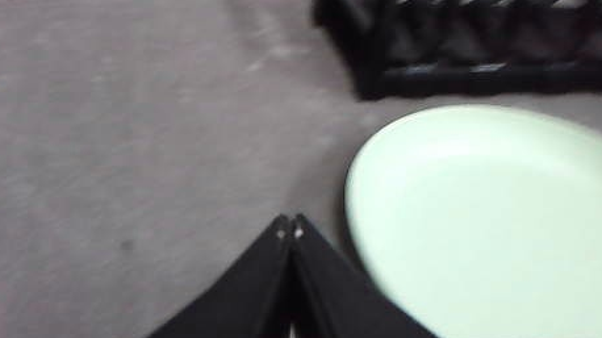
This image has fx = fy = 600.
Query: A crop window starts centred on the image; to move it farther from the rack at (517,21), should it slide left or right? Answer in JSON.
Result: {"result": "left"}
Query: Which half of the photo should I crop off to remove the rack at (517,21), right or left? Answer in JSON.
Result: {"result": "right"}
